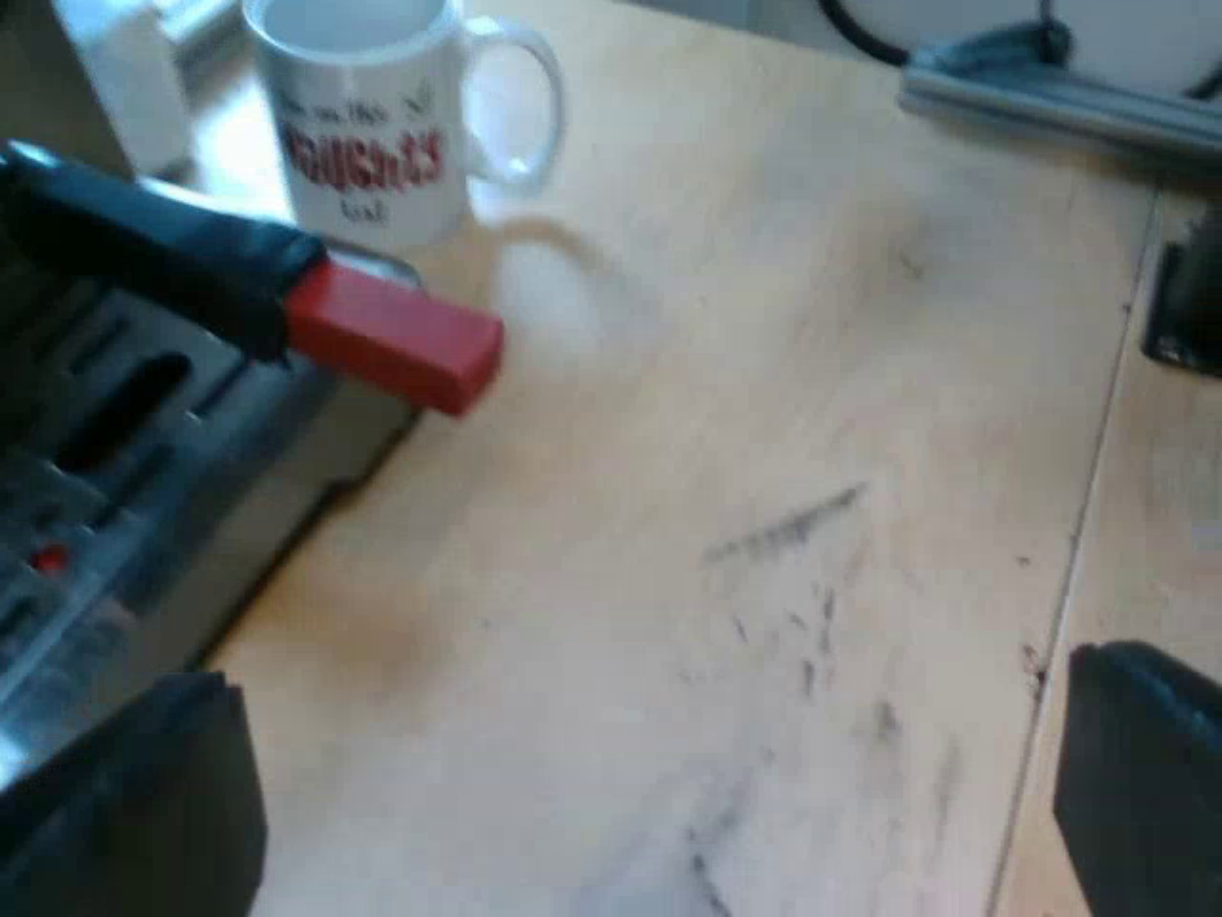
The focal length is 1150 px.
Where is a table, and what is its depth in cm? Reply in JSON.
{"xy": [804, 383], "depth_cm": 46.3}
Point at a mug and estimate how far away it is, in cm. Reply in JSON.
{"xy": [373, 136], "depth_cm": 45.7}
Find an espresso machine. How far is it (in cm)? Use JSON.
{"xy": [77, 516], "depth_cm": 33.7}
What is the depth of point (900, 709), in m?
0.37
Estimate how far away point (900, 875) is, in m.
0.34
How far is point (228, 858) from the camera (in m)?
0.11
